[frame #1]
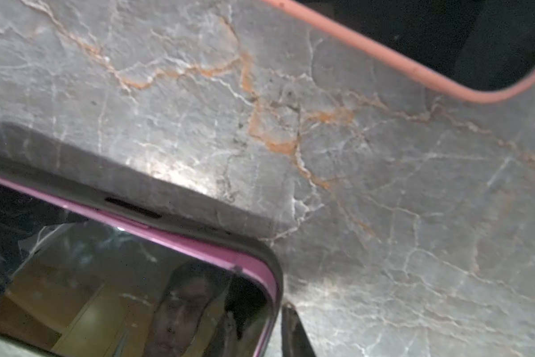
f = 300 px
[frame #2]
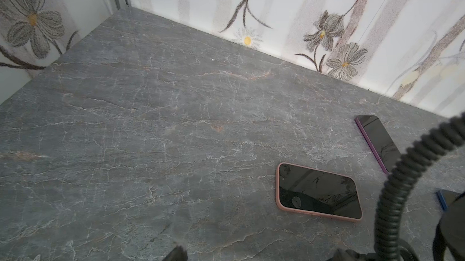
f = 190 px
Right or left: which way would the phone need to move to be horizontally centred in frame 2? Left
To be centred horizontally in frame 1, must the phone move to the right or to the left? Right
